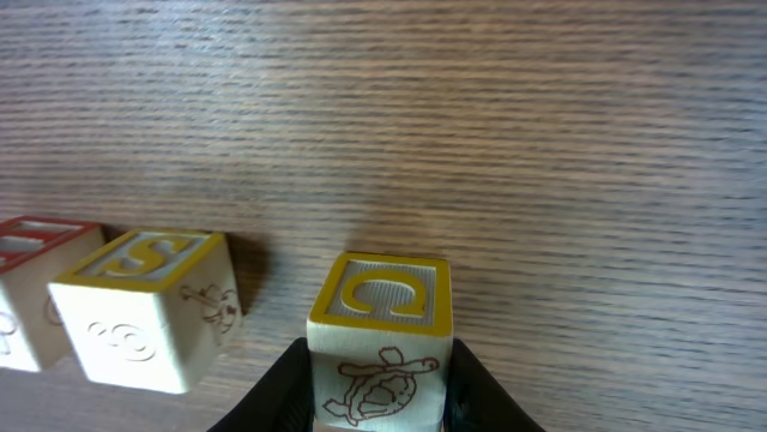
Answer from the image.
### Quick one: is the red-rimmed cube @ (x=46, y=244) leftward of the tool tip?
Yes.

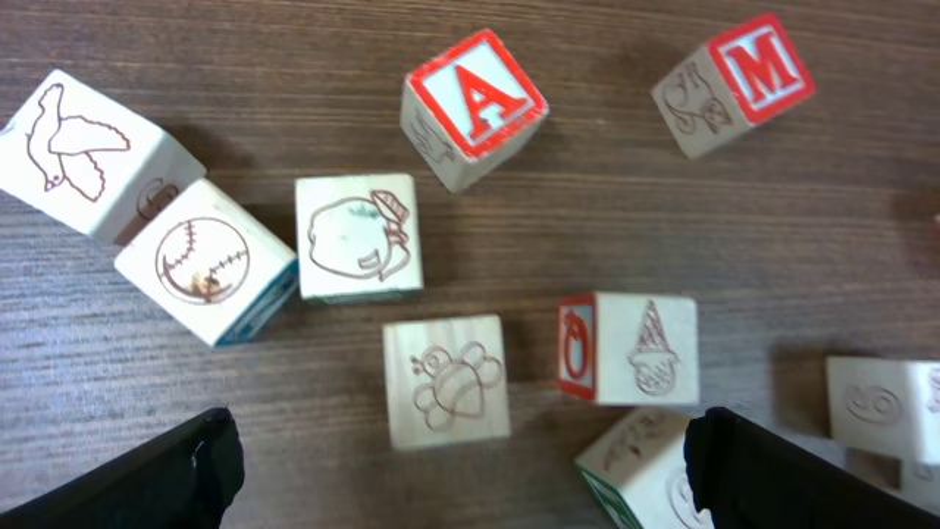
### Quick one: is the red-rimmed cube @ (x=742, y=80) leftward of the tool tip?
No.

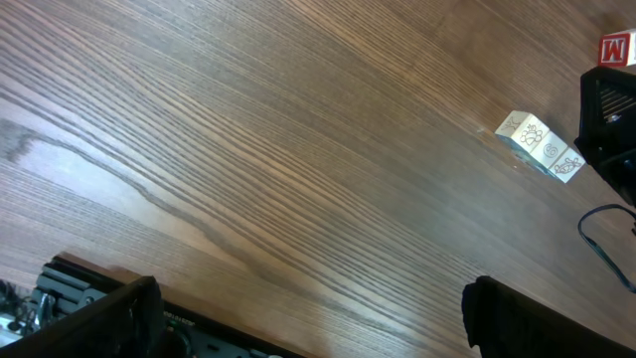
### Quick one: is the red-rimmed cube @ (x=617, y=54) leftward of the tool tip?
No.

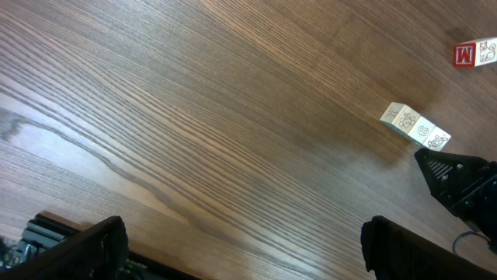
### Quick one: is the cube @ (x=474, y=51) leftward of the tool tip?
No.

